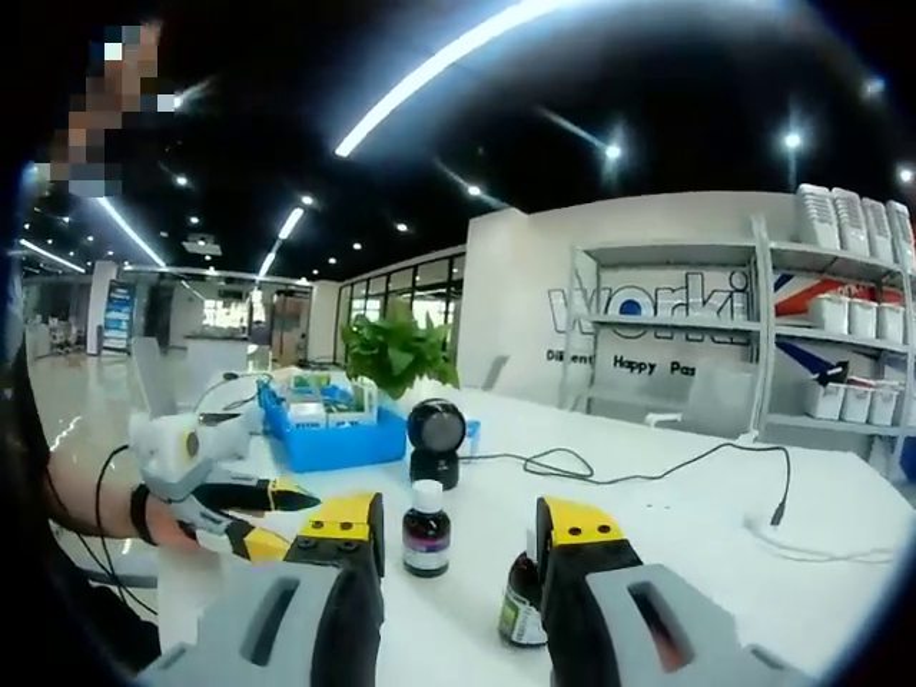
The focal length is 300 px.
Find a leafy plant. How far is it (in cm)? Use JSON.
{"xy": [392, 351], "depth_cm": 76.5}
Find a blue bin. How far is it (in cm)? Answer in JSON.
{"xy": [317, 450], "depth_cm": 42.6}
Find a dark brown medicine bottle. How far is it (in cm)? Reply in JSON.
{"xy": [427, 525], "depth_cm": 23.7}
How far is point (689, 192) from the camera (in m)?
1.94
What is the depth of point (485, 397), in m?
1.27
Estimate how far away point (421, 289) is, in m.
5.34
